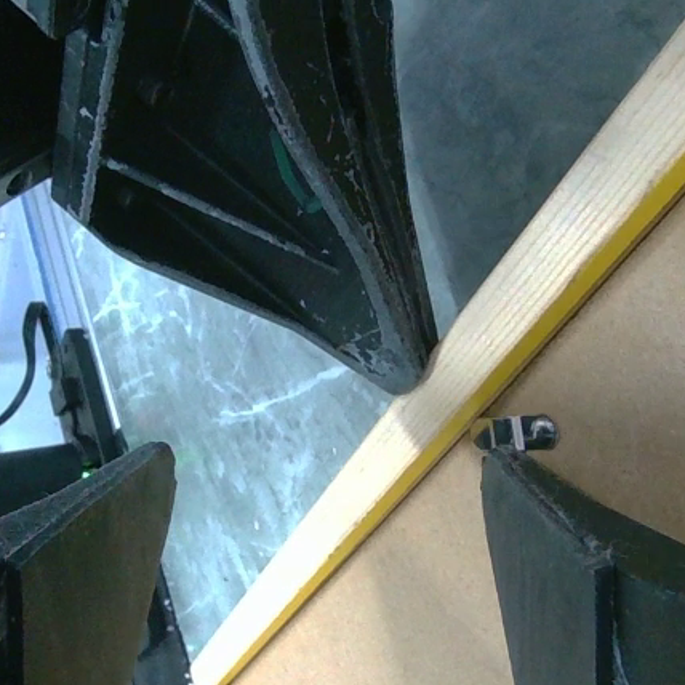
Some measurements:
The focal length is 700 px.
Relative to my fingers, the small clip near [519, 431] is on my right.
